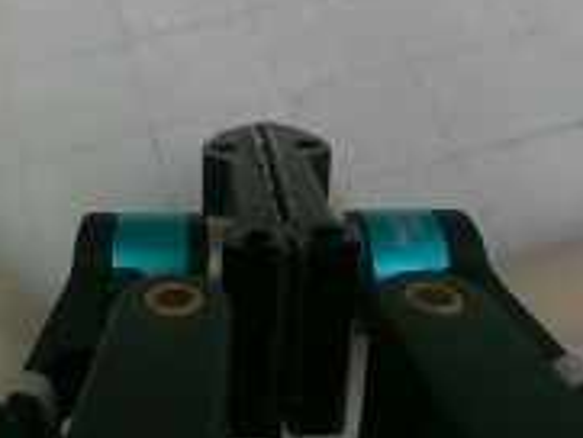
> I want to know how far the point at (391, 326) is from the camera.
Its depth is about 6.7 cm.
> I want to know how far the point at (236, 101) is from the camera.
Its depth is about 12.0 cm.
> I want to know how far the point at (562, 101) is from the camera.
Its depth is about 12.5 cm.
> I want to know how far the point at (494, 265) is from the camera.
Its depth is about 10.7 cm.
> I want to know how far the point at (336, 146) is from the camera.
Its depth is about 11.8 cm.
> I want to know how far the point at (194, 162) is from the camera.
Its depth is about 11.5 cm.
